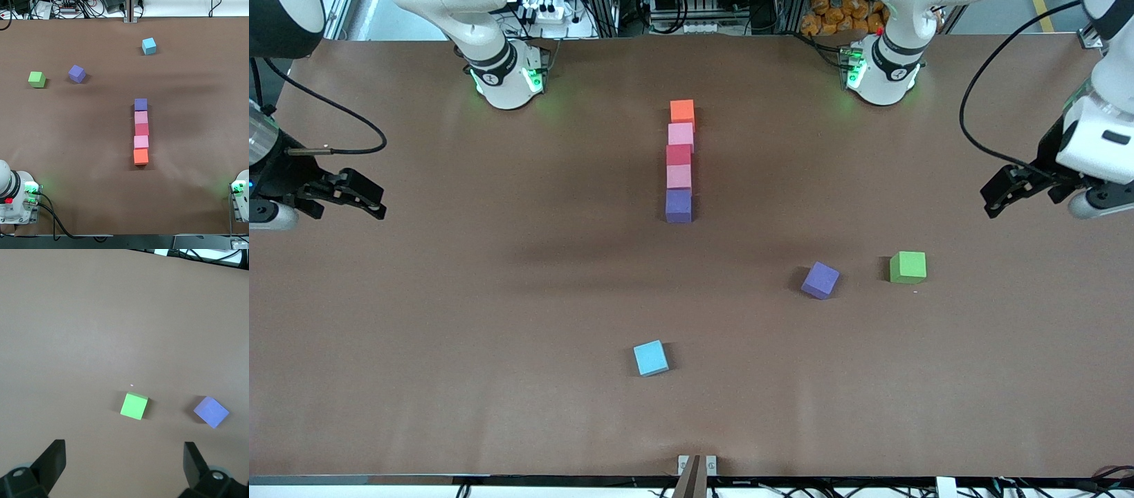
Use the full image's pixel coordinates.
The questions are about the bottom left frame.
Question: Set the gripper width for the green cube at (134,405): how wide is it?
[1] 132 mm [2] 63 mm
Answer: 2

Question: From where this photo was taken, how far away is the green cube at (134,405)?
[1] 819 mm [2] 552 mm
Answer: 2

